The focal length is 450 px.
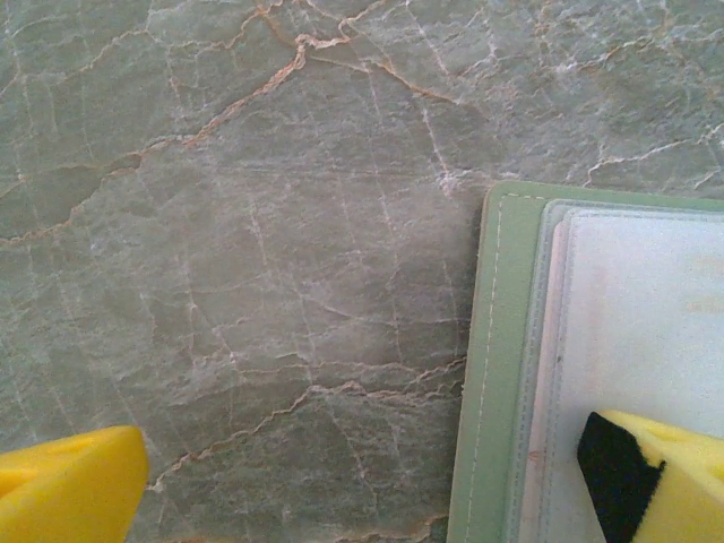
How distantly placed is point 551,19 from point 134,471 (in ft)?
0.465

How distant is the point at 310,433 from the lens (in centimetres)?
11.1

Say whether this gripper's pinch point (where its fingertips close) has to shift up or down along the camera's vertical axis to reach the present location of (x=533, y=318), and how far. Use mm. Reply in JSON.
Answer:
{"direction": "up", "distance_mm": 25}

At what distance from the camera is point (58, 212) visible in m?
0.125

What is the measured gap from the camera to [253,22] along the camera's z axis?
121mm

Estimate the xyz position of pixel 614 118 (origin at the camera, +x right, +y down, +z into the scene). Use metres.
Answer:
(0.062, -0.037, 0.107)

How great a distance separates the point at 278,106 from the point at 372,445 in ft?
0.296

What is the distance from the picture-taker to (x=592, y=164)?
106mm

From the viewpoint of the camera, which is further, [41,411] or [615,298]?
[41,411]

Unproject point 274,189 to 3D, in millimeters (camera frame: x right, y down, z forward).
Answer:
(-22, -22, 117)

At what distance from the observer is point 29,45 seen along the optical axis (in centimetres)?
13.0

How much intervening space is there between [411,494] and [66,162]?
0.129m

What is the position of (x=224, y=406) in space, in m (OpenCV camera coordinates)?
(-0.034, 0.035, 0.114)

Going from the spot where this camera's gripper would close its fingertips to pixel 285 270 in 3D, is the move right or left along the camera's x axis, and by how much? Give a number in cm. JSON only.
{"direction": "left", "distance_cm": 1.9}

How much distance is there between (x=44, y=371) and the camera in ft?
0.399

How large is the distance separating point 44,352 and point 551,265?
0.437ft

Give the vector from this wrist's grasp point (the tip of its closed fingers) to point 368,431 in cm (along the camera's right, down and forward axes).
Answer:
(0.2, 0.4, 1.5)

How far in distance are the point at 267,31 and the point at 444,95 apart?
5.1cm

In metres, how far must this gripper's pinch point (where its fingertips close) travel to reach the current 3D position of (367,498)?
0.025

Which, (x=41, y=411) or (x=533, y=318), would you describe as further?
(x=41, y=411)

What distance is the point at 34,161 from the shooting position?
127mm

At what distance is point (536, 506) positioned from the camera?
0.101 metres

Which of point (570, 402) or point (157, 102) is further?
point (157, 102)

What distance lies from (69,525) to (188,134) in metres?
0.093

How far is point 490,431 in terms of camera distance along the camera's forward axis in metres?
0.105
